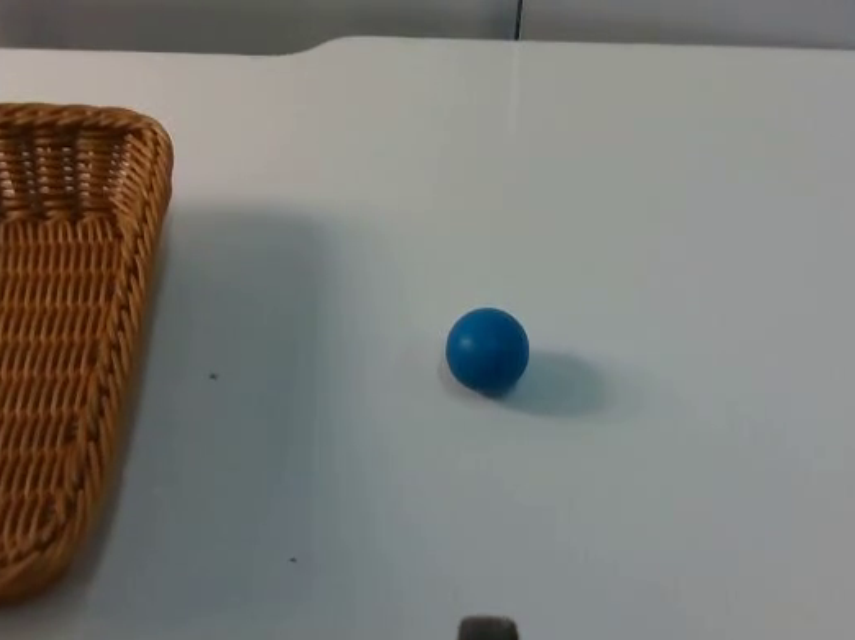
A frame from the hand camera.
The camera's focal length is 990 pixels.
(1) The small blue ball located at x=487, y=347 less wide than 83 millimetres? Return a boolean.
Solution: True
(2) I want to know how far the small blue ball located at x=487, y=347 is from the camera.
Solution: Around 49.8 centimetres.
